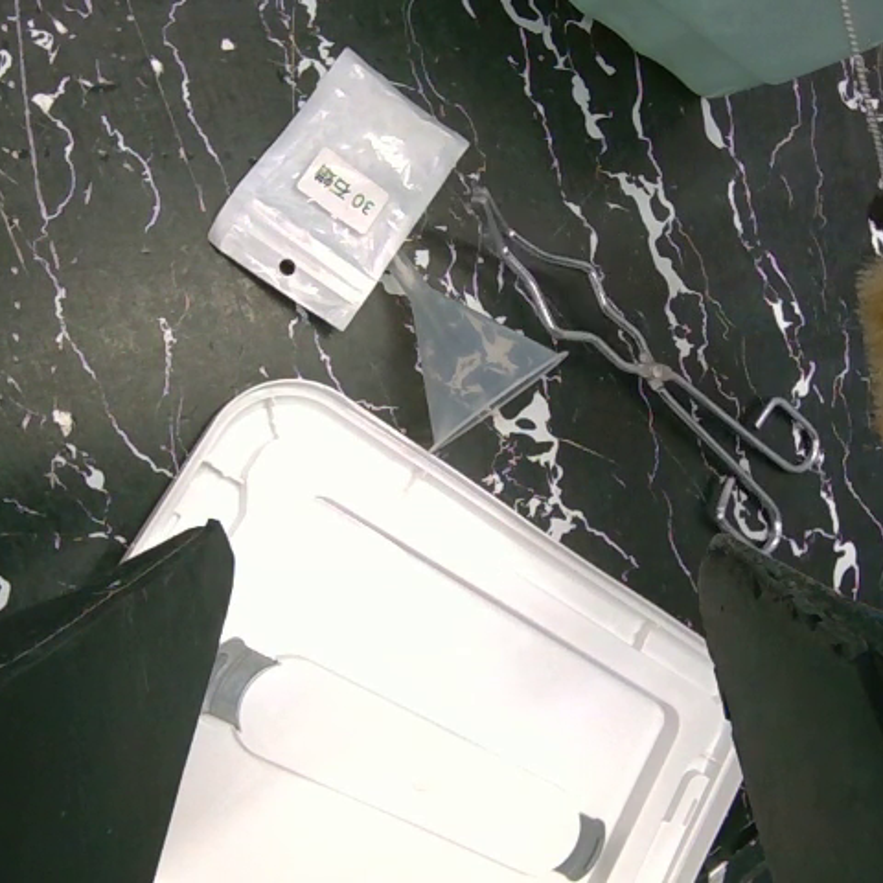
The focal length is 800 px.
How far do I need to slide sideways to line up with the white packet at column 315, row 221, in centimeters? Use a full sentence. I need to move sideways to line up with the white packet at column 315, row 221, and the move is 5.5cm left.
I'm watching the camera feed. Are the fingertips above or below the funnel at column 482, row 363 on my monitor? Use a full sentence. The fingertips appear below the funnel at column 482, row 363 in the camera image.
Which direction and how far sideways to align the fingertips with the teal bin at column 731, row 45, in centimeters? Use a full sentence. Centering the tool tip on the teal bin at column 731, row 45 calls for a sideways translation of 10.9cm right.
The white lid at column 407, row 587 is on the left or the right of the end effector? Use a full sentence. With the gripper as reference, the white lid at column 407, row 587 sits to the left.
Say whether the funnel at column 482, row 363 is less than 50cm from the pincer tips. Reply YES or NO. YES
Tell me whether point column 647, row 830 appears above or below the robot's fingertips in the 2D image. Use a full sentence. In the 2D image, point column 647, row 830 is below the robot's fingertips.
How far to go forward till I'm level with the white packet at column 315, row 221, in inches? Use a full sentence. The approach depth from the fingertips to the white packet at column 315, row 221 is about 6.6in.
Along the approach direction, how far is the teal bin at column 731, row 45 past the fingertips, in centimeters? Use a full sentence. In the pointing direction, the distance still to close between the jaws and the teal bin at column 731, row 45 is 25.4cm.
